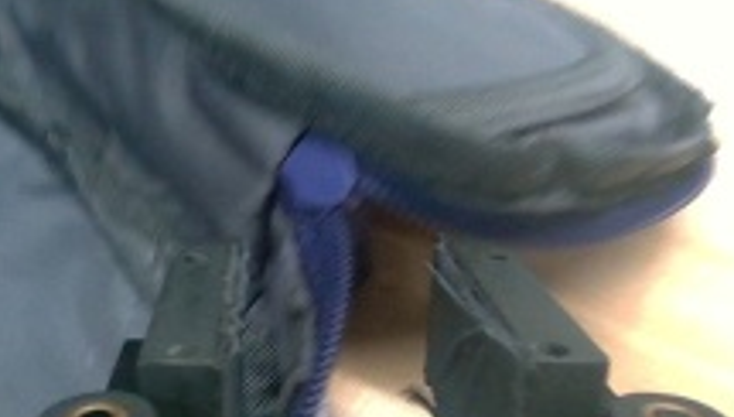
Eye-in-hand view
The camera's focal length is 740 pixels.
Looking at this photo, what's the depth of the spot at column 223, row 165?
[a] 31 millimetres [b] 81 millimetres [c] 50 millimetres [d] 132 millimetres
[d] 132 millimetres
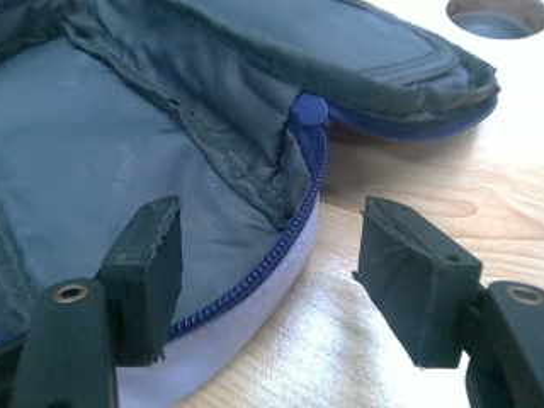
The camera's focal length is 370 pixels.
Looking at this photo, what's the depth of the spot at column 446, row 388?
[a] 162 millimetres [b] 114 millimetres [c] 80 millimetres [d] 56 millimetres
[b] 114 millimetres
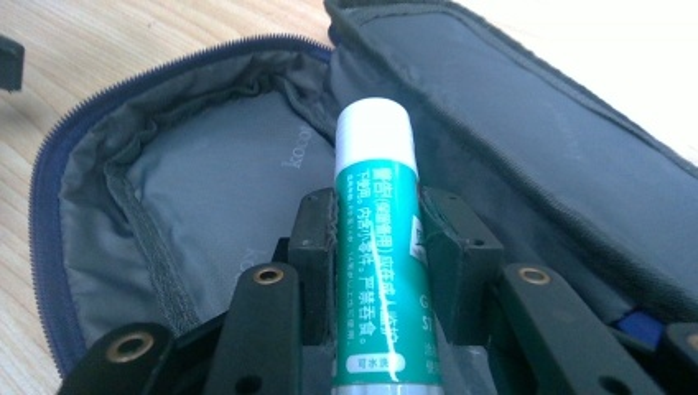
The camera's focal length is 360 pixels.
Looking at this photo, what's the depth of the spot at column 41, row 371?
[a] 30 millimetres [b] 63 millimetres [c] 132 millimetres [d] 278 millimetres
[c] 132 millimetres
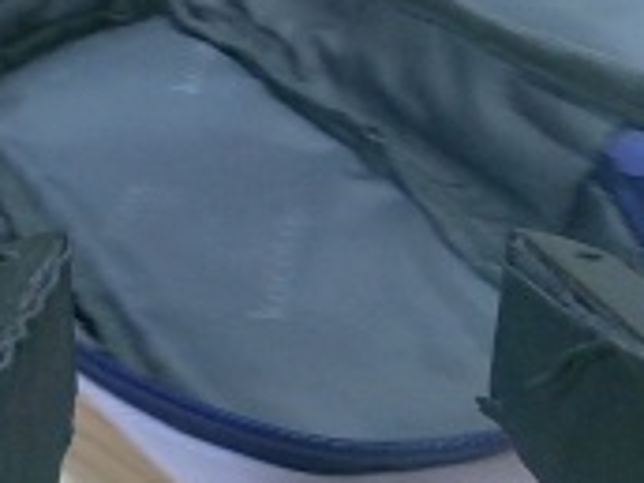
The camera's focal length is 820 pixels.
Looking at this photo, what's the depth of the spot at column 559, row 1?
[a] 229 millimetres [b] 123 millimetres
[a] 229 millimetres
